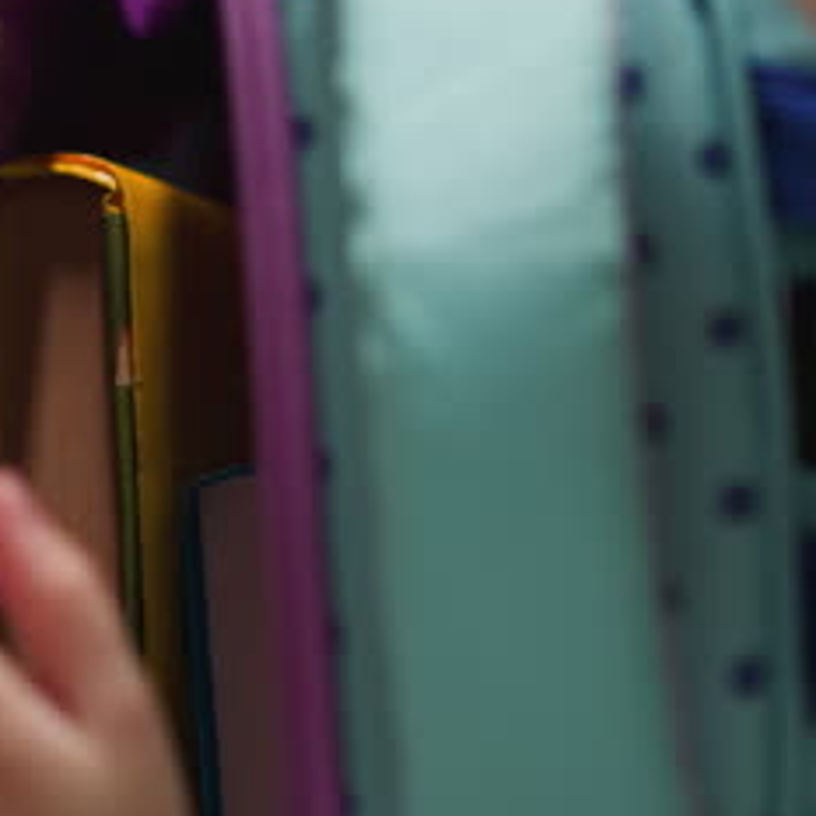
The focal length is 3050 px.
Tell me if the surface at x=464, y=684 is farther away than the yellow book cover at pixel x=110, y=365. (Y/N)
N.
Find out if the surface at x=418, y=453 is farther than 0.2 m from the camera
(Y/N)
Y.
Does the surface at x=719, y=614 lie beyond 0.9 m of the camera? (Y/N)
N.
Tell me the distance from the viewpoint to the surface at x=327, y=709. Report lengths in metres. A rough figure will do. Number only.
0.53
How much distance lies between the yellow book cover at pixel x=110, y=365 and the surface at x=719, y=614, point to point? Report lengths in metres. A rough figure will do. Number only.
0.14
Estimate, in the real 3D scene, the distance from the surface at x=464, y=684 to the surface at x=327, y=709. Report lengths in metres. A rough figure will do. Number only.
0.03
